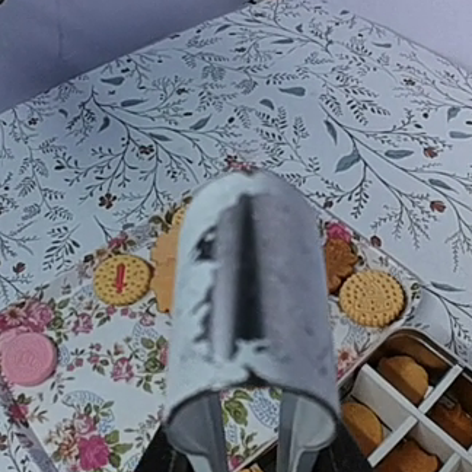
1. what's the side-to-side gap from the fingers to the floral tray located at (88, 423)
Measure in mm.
left: 109
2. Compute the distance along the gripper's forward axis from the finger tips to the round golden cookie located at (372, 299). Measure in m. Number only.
0.217
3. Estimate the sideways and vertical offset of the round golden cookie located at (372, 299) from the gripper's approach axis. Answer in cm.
right: 9.2, down: 14.4
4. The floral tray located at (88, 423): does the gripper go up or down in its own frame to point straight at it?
down
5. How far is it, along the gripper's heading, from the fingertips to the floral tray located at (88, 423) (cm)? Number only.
13.7
